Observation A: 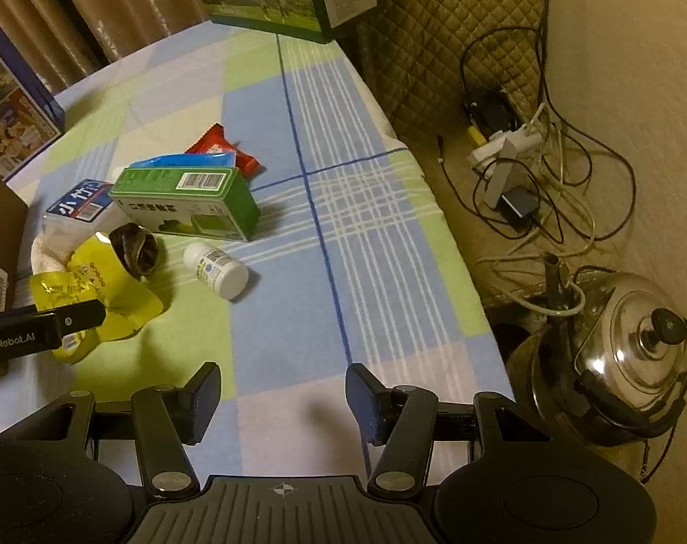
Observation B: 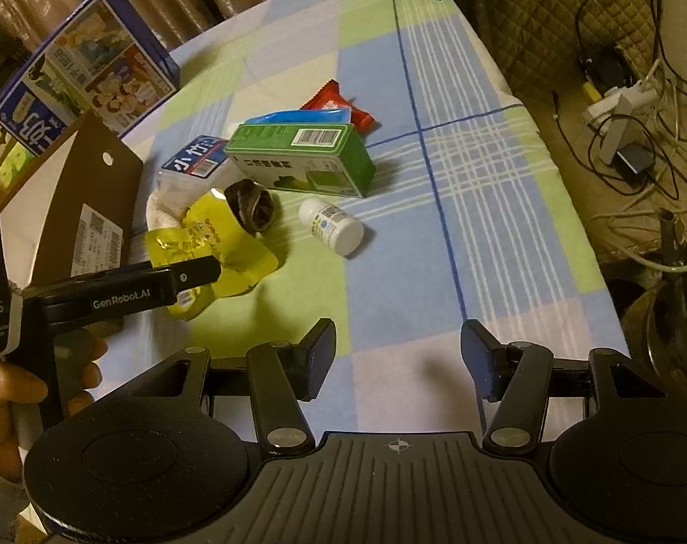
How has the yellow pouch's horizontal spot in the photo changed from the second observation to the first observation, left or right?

left

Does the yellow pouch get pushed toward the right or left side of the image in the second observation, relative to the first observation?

right

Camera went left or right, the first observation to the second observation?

left

